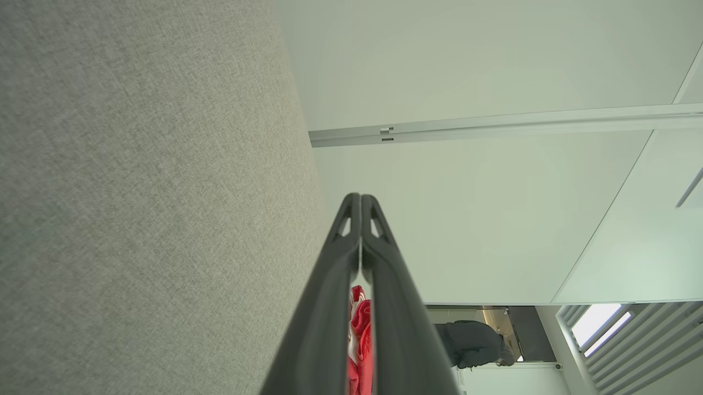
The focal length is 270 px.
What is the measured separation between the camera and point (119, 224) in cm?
12.4

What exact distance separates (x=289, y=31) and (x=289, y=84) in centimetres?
36.0

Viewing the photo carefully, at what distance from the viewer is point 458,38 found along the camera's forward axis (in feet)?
1.918

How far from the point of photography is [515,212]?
2.944ft

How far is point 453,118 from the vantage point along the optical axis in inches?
27.82

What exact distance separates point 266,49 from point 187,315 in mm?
247

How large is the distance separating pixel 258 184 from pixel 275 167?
0.039 meters

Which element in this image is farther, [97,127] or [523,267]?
[523,267]

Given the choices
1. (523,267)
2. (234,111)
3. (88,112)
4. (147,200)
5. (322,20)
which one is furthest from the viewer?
(523,267)

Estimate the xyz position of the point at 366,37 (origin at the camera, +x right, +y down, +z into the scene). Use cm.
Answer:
(3.2, -34.2, 59.7)

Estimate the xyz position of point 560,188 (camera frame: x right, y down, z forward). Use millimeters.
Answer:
(652, 0, 826)

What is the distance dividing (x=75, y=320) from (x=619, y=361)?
11.597ft

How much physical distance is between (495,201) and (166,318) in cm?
93.8

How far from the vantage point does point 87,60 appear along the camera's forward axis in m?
0.109

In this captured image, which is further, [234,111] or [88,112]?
[234,111]

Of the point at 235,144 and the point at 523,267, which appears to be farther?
the point at 523,267

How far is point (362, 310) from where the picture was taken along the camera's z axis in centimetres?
54.1

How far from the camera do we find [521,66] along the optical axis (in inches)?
23.96

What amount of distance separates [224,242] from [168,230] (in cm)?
5.0

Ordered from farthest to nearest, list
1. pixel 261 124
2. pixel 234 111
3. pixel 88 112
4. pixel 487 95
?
pixel 487 95 > pixel 261 124 > pixel 234 111 > pixel 88 112

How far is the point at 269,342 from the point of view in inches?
10.01

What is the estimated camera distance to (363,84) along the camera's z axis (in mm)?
666

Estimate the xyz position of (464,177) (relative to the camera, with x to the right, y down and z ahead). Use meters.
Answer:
(0.348, -0.036, 0.831)
